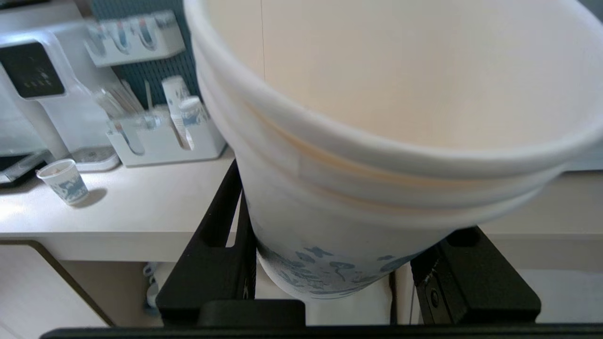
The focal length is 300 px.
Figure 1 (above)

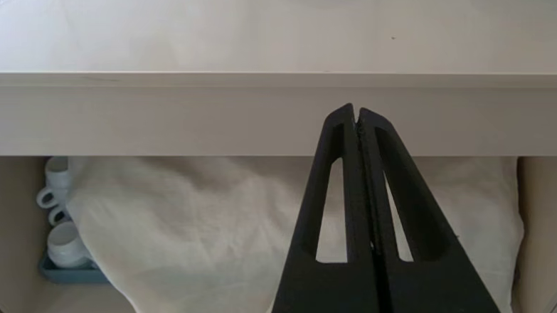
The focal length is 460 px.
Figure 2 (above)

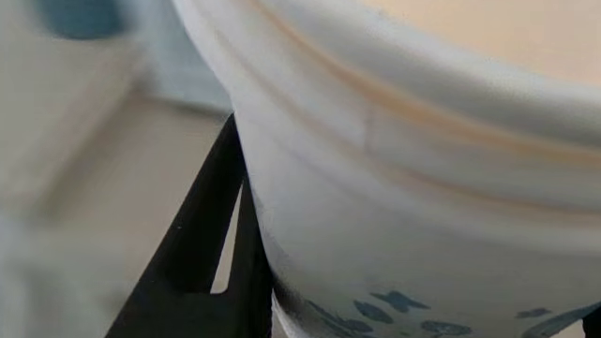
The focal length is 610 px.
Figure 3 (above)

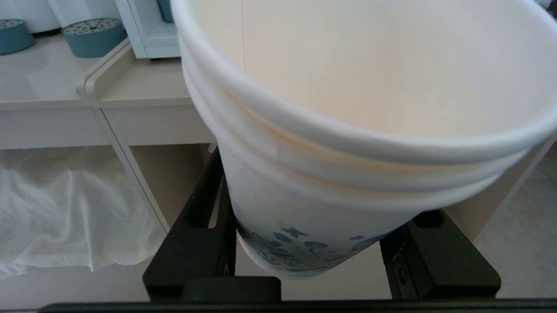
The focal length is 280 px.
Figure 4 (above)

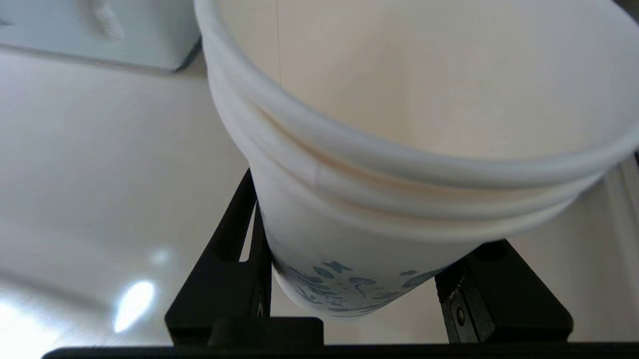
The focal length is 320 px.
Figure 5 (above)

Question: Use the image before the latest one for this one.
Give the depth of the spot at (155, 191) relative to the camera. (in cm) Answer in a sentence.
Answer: That's 65.0 cm.

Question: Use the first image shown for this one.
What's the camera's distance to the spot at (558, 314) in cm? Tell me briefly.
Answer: Depth: 70.5 cm.

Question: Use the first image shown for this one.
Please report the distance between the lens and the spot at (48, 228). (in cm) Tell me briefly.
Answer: 66.4 cm from the camera.

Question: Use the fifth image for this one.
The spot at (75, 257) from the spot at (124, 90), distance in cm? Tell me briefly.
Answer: Roughly 21.3 cm in a straight line.

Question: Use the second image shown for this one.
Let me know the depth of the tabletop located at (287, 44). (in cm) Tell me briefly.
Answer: 41.7 cm from the camera.

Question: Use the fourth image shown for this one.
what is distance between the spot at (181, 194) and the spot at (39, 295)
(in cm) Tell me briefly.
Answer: About 68.9 cm, straight-line.

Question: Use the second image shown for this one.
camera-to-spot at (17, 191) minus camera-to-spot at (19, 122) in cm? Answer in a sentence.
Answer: The spot at (17, 191) is 30.4 cm farther back.

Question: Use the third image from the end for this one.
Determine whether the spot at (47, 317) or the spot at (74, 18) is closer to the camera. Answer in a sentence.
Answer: The spot at (74, 18) is nearer the lens.

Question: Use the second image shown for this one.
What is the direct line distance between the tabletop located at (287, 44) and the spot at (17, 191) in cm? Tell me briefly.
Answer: Close to 54.9 cm.

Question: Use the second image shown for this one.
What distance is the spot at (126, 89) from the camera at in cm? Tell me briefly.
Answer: Estimated at 40.7 cm.

